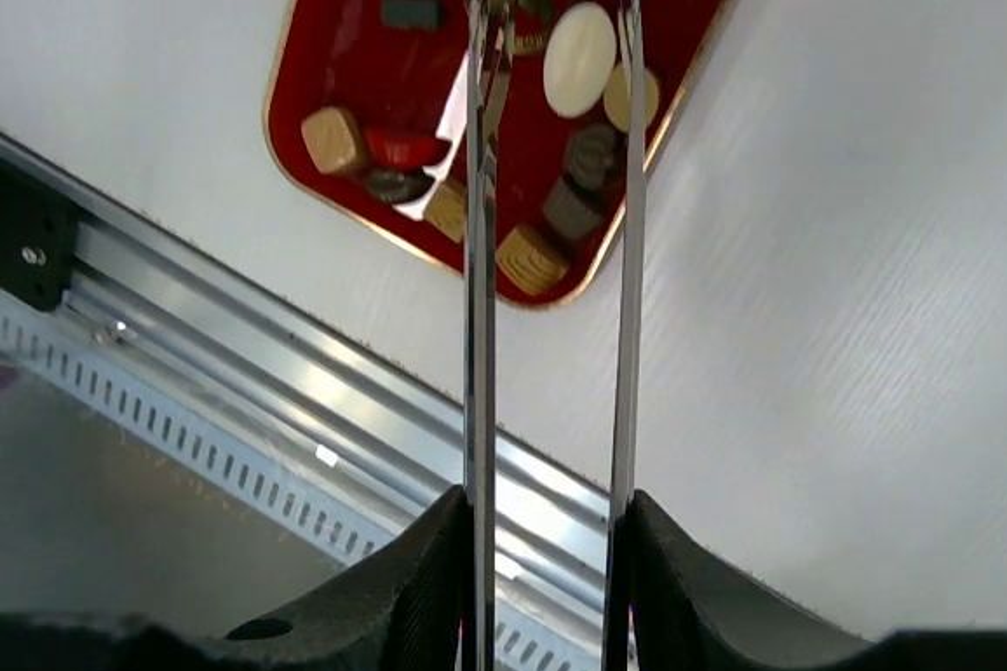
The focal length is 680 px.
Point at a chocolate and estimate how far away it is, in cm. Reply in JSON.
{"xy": [389, 185], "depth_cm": 30.6}
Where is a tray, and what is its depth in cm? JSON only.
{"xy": [396, 77], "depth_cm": 29.7}
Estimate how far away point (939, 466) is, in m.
0.295
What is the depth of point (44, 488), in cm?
45.4
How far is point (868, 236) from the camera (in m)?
0.272
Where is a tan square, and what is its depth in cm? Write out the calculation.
Position in the image: (331, 129)
Endpoints: (310, 154), (360, 129)
Size in pixels = sqrt((360 - 310)**2 + (154 - 129)**2) = 56 px
True size ~ 2.7 cm
Depth = focal length * true size / size in pixels = 680 * 2.7 / 56 = 32.8 cm
